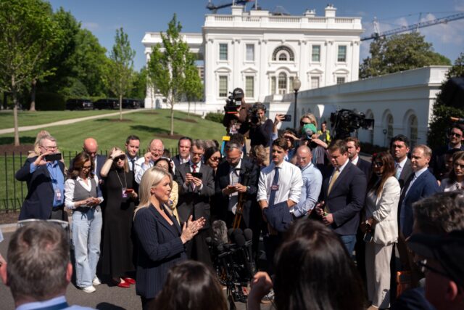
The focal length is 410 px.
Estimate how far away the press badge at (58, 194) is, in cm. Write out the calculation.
Opposite edges: (58, 188), (58, 200)
True span parallel to the image plane ≈ 14.5 cm
Span in pixels = 200 - 188 = 12 px
Distance from the camera = focal length * true span / span in pixels = 410 * 14.5 / 12 = 495.4 cm
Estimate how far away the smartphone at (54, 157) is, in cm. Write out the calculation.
Opposite edges: (44, 159), (61, 155)
True span parallel to the image plane ≈ 18.7 cm
Span in pixels = sqrt((61 - 44)^2 + (159 - 155)^2) = 17 px
Distance from the camera = focal length * true span / span in pixels = 410 * 18.7 / 17 = 451.0 cm
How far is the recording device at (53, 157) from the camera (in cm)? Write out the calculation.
Opposite edges: (44, 159), (61, 155)
True span parallel to the image plane ≈ 18.9 cm
Span in pixels = sqrt((61 - 44)^2 + (159 - 155)^2) = 17 px
Distance from the camera = focal length * true span / span in pixels = 410 * 18.9 / 17 = 455.8 cm
